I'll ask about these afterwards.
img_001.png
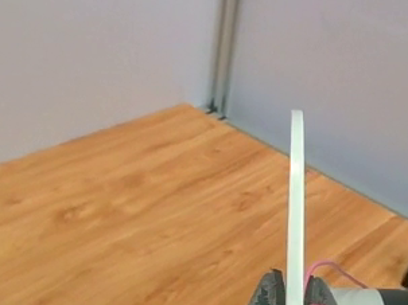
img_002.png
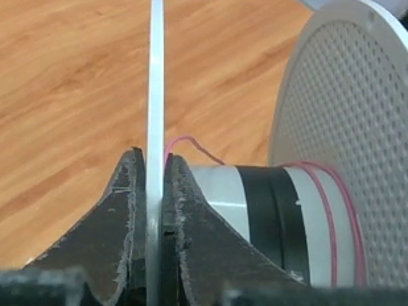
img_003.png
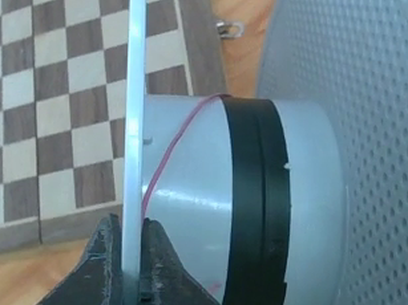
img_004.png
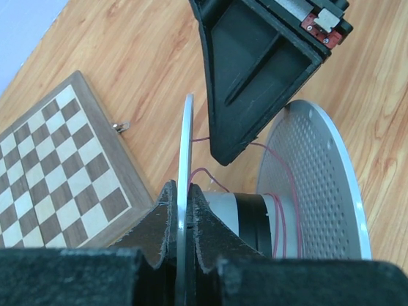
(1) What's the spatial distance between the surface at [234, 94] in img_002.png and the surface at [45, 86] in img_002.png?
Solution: Just about 9.3 inches.
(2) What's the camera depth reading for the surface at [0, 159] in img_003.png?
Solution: Roughly 16.5 inches from the viewpoint.
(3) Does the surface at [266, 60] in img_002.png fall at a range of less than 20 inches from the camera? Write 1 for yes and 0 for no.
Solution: 0
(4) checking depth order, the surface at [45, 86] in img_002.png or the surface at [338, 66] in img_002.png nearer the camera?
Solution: It looks like the surface at [338, 66] in img_002.png is nearer.
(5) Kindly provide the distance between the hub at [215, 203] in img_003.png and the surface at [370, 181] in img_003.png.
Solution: Approximately 1.6 inches.
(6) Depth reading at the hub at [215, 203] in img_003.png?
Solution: Looks like 6.5 inches.
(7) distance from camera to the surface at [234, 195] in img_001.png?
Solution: The depth is 33.2 inches.
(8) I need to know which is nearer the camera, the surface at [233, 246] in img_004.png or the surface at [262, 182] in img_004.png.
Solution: The surface at [233, 246] in img_004.png, I think.
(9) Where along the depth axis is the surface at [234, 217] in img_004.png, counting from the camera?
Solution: The surface at [234, 217] in img_004.png sits about 6.8 inches away.
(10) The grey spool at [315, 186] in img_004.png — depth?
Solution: 5.9 inches.
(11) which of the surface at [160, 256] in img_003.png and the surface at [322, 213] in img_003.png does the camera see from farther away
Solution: The surface at [322, 213] in img_003.png, by depth.
